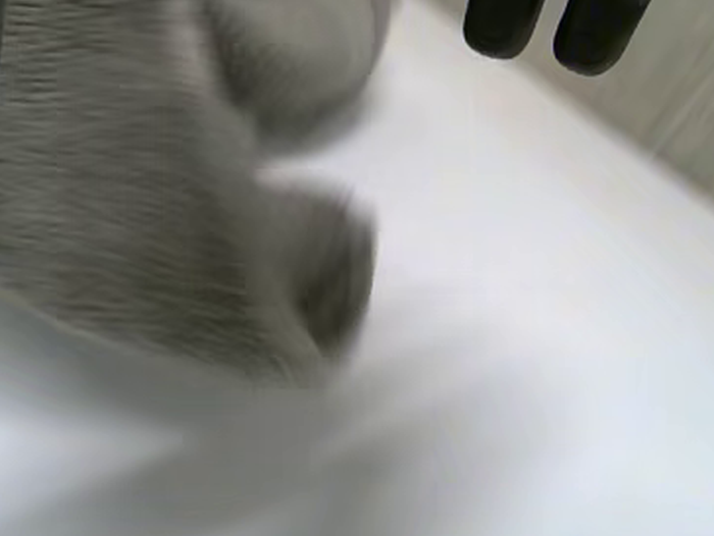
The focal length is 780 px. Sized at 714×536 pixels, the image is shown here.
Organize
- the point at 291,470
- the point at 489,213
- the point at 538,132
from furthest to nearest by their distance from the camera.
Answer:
1. the point at 538,132
2. the point at 489,213
3. the point at 291,470

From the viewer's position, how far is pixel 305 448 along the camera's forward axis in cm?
26.8

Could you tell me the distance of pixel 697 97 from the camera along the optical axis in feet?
1.995

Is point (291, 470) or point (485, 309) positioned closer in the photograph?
point (291, 470)

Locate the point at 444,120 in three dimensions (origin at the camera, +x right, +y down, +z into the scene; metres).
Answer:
(0.060, -0.102, 0.534)

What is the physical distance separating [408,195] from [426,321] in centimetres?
10.7

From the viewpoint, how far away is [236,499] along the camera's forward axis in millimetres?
243

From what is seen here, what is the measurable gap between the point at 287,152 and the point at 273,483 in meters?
0.216

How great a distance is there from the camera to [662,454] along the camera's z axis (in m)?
0.343

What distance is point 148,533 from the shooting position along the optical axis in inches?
8.78

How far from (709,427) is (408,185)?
0.628 feet

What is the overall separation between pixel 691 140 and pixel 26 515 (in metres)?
0.564

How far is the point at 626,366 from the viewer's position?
1.268 ft

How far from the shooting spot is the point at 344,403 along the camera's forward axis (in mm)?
291

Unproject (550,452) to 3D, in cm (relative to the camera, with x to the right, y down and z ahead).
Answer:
(7.4, 7.1, 31.4)

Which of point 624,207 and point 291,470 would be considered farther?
point 624,207

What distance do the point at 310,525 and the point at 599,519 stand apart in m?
0.114

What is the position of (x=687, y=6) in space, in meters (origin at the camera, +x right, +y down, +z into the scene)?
(0.255, -0.202, 0.598)

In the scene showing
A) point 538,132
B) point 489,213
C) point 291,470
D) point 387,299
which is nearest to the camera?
point 291,470

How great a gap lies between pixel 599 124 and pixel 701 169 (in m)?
0.086

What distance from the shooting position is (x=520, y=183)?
505 millimetres

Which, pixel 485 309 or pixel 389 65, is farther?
pixel 389 65

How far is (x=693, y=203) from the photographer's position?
599mm
